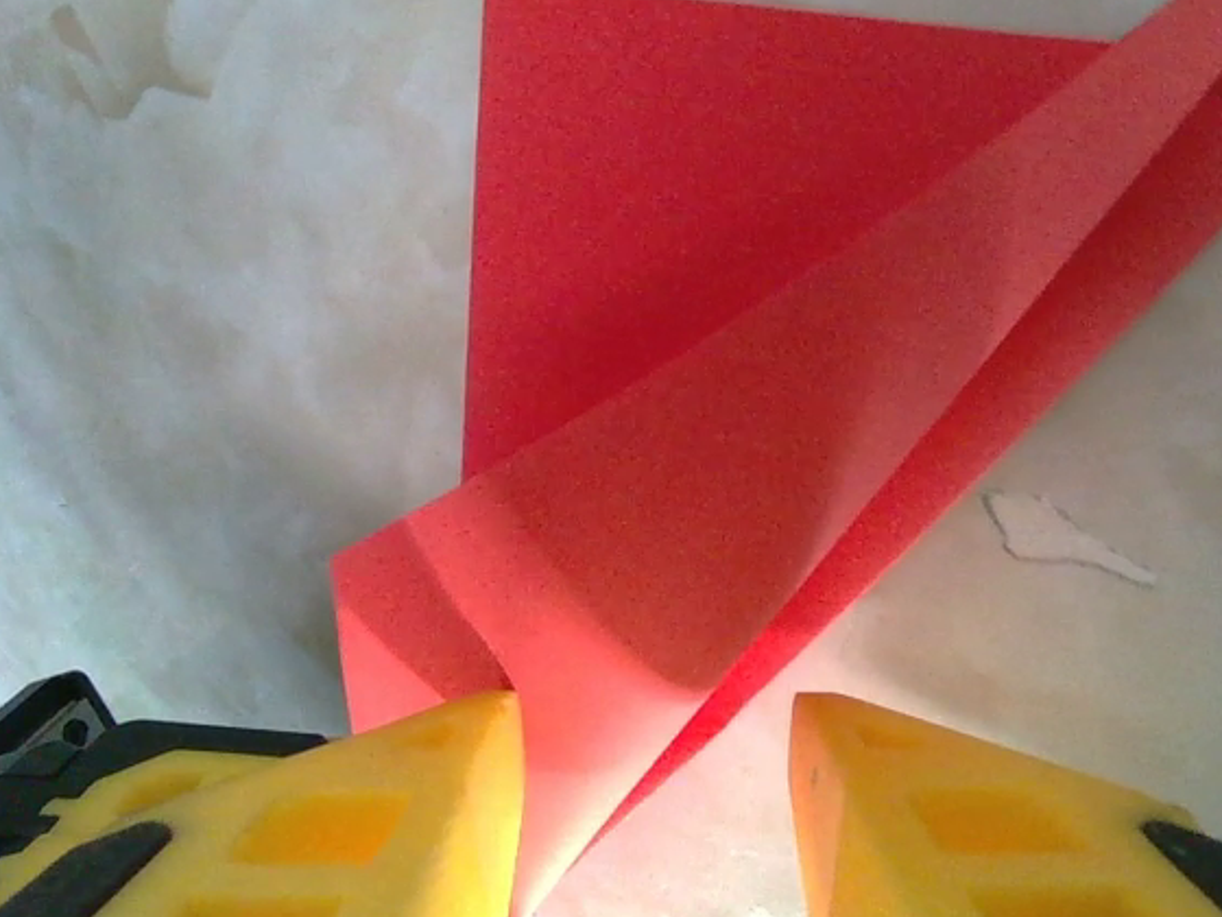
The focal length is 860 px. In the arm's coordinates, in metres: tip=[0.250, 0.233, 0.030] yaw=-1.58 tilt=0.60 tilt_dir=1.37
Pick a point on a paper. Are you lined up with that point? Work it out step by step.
Paper: at (675, 208)
Spot straight below the gripper: (714, 677)
Error right in the image ≈ -0.010 m
Error up in the image ≈ 0.054 m
Image right, in the arm's axes = (cos(yaw), sin(yaw)) = (cos(-1.58), sin(-1.58)) = (-0.009, -1.000)
Image up, in the arm's axes = (-sin(yaw), cos(yaw)) = (1.000, -0.009)
Move = error right × image right + error up × image up = -0.010 × (-0.009, -1.000) + 0.054 × (1.000, -0.009) = (0.054, 0.010) m
New position = tip + move = (0.250, 0.233) + (0.054, 0.010) = (0.304, 0.243) m
Length of the move = √(0.054² + 0.010²) = 0.055 m
Lined up (within 0.02 m)? 0.055 ≥ 0.02, so no
